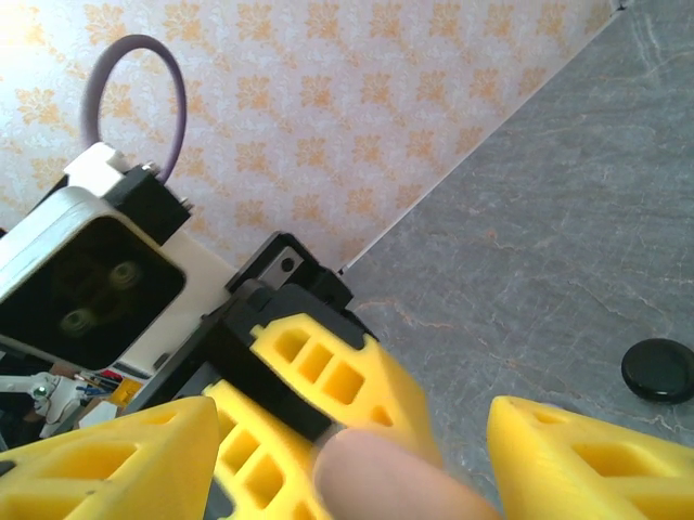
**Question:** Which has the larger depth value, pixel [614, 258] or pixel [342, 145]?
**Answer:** The more distant is pixel [342, 145].

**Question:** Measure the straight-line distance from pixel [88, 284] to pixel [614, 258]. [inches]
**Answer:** About 16.9 inches.

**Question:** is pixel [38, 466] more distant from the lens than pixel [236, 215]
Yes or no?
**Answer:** No.

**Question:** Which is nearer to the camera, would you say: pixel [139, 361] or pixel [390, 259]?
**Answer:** Pixel [139, 361] sits closer.

